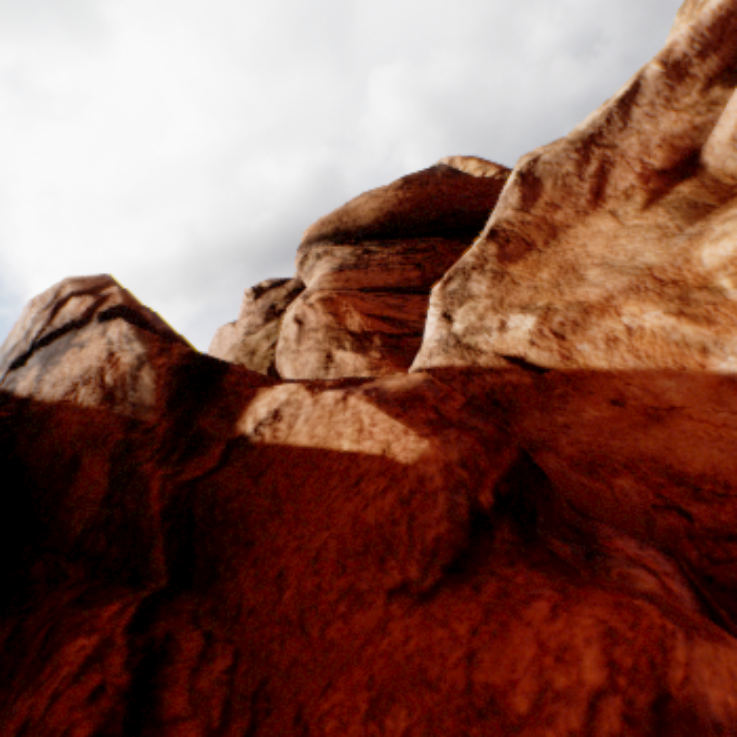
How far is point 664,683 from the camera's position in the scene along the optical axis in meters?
2.67

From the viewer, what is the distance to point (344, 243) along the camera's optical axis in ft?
50.7

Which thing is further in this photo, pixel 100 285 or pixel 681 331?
pixel 100 285

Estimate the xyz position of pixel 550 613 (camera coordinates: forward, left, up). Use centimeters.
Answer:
(300, -83, -113)

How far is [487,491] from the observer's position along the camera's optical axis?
3978 mm

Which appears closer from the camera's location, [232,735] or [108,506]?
[232,735]

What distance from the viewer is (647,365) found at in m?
6.46

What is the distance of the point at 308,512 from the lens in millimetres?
4022

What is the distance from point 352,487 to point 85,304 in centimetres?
453

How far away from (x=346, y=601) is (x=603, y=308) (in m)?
4.79

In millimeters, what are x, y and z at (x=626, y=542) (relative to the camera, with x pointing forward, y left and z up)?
(4223, -1653, -1123)

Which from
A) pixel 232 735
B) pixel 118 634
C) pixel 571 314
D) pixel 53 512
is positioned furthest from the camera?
pixel 571 314

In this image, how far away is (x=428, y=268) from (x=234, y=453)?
996cm

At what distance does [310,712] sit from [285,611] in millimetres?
628

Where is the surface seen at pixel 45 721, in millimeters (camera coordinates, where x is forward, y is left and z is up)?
(2922, 1439, -1577)

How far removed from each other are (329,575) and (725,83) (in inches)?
279

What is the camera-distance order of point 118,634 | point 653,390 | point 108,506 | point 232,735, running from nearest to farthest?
point 232,735
point 118,634
point 108,506
point 653,390

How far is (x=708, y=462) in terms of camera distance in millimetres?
5720

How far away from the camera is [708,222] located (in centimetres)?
706

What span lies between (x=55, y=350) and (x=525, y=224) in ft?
18.1

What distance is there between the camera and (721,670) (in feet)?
9.21

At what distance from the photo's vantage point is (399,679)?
2.93 meters

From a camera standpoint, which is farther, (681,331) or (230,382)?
(681,331)
